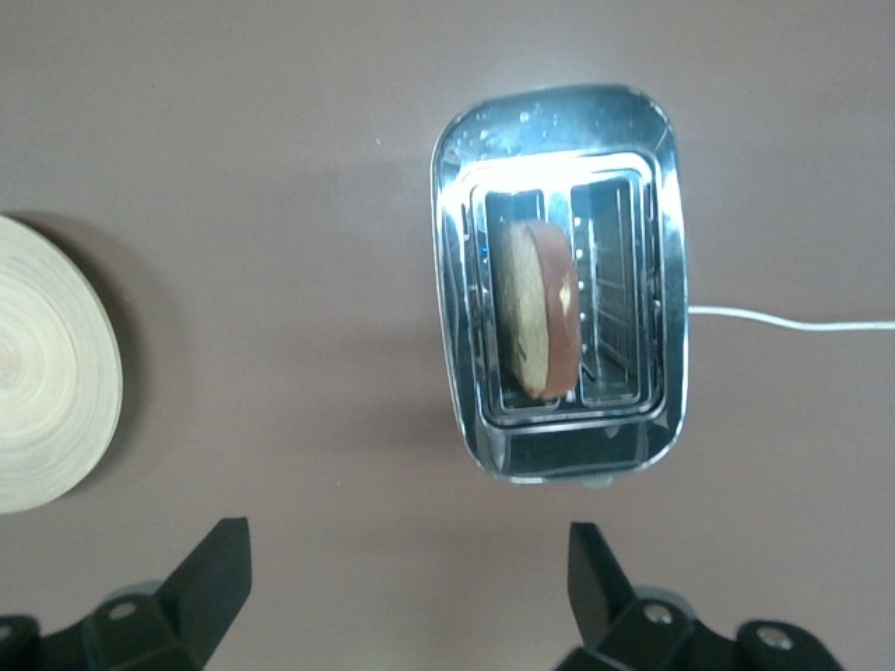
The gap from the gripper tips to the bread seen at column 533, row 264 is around 0.18 m.
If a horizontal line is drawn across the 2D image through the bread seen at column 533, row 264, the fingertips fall below it.
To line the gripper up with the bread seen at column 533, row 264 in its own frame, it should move 0.06 m to the right and 0.08 m up.
